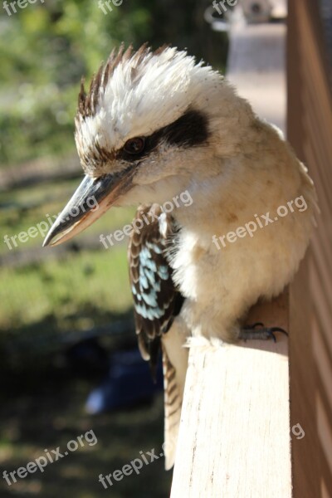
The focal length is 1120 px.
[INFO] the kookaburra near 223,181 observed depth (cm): 88.8
